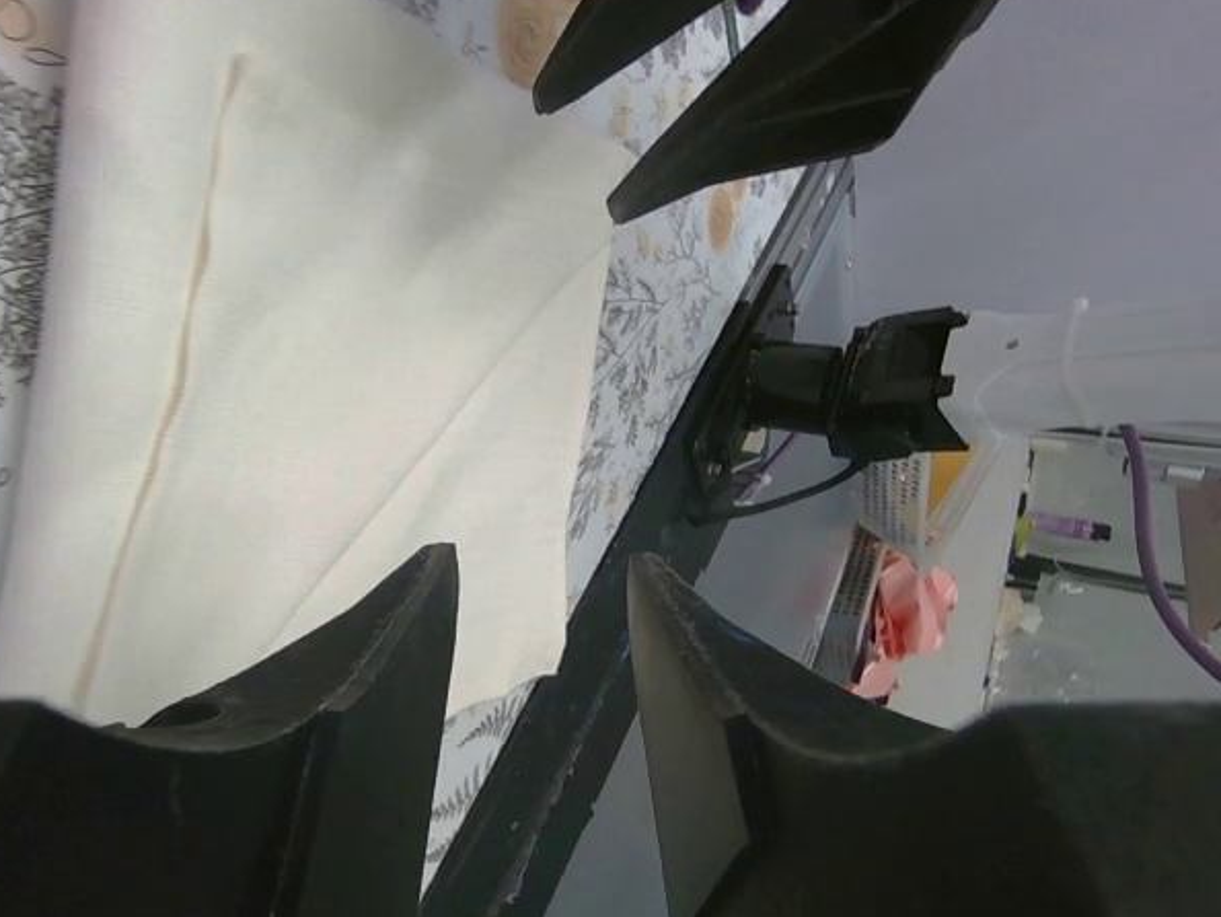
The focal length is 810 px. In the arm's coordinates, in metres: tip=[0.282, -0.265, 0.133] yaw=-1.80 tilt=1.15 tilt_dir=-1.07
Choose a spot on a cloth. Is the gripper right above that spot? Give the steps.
Cloth: pixel (331, 249)
Where the gripper would land: (168, 489)
Gap right in the image ≈ 0.058 m
Gap up in the image ≈ 0.062 m
Image right, in the arm's axes = (cos(yaw), sin(yaw)) = (cos(-1.80), sin(-1.80)) = (-0.227, -0.974)
Image up, in the arm's axes = (-sin(yaw), cos(yaw)) = (0.974, -0.227)
Move = gap right × image right + gap up × image up = 0.058 × (-0.227, -0.974) + 0.062 × (0.974, -0.227) = (0.047, -0.071) m
Goal = tip + move = (0.282, -0.265) + (0.047, -0.071) = (0.329, -0.336) m
Length of the move = √(0.047² + (-0.071)²) = 0.085 m
Lined up (within 0.02 m)? 0.085 ≥ 0.02, so no
